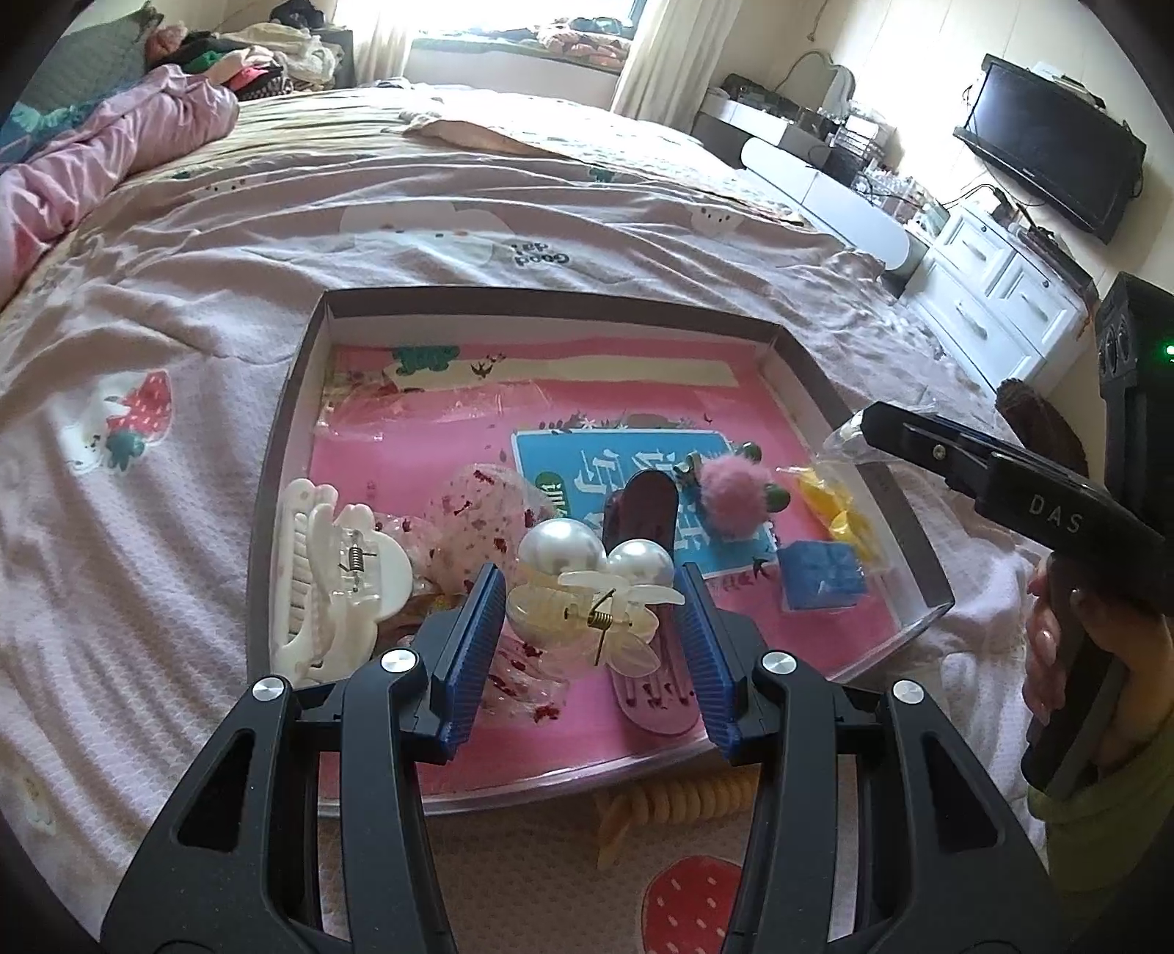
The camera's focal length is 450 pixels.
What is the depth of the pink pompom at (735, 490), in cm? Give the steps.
Actual size ≈ 3.8 cm
Opposite edges: (735, 454), (735, 539)
Size in pixels = 539 - 454 = 85 px
Distance = focal length * actual size / size in pixels = 450 * 3.8 / 85 = 20.1 cm
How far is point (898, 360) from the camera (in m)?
0.418
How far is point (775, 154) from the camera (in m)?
1.551
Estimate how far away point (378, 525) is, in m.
0.155
